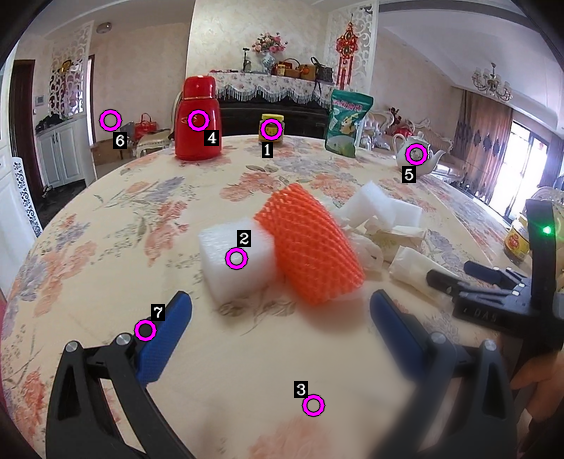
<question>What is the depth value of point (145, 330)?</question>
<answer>72 mm</answer>
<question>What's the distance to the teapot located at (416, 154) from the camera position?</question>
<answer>606 mm</answer>
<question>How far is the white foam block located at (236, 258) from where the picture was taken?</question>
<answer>180 mm</answer>
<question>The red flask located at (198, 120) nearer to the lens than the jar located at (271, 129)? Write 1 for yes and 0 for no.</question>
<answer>1</answer>
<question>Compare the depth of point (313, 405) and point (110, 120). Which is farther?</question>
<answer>Point (110, 120)</answer>
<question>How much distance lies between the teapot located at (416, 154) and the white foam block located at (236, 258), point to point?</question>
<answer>718 mm</answer>
